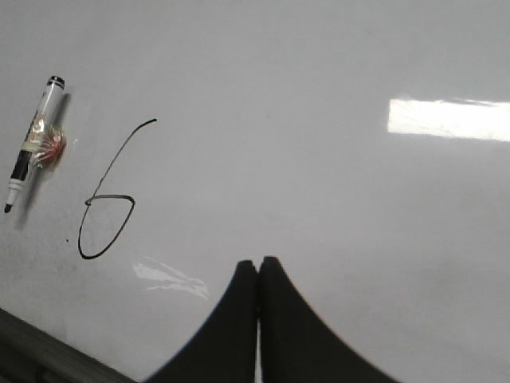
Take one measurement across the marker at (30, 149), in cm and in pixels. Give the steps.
Physical size ≈ 14.2 cm
Opposite edges: (5, 212), (59, 78)
Size in the image = √((59 - 5)² + (212 - 78)²) = 144 px
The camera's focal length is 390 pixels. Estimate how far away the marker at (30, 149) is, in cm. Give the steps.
Distance = focal length × physical size / size in the image = 390 × 14.2 / 144 = 38.5 cm
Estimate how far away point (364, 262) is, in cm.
23.6
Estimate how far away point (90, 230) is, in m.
0.34
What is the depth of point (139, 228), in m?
0.32
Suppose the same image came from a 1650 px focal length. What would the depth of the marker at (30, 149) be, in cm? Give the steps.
Distance = focal length × physical size / size in the image = 1650 × 14.2 / 144 = 162.7 cm
